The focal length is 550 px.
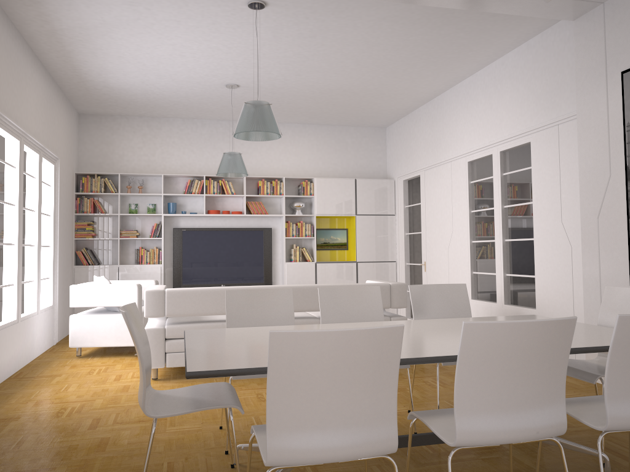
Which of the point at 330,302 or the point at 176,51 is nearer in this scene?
the point at 330,302

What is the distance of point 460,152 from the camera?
7.48m

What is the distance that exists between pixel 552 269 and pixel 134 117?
22.7 ft

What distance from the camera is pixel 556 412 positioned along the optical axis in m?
2.10

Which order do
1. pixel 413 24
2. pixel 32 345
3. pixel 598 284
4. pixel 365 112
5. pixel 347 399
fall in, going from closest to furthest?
pixel 347 399, pixel 598 284, pixel 413 24, pixel 32 345, pixel 365 112

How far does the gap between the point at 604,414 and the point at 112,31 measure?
18.1ft

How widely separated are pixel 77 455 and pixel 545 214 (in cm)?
484

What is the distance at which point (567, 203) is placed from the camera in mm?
5434

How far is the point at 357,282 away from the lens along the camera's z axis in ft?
31.4

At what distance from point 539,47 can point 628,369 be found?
461cm

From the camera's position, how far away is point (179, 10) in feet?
17.1

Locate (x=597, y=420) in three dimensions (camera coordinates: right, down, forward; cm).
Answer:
(119, 83, 230)

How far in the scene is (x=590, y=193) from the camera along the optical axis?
490 centimetres

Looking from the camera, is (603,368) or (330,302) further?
(330,302)

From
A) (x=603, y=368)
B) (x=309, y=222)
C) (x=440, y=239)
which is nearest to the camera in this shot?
(x=603, y=368)

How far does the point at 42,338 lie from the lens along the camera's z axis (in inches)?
260

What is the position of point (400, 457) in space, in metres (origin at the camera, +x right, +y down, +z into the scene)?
(0.49, 1.34, 3.12)

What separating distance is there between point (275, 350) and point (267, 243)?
25.1ft

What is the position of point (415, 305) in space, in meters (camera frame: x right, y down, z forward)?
(0.75, 0.60, 4.04)

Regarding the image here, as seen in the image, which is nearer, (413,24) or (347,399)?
(347,399)

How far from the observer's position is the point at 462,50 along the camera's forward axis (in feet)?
20.8

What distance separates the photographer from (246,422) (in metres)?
3.80

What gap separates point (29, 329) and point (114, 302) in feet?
3.04
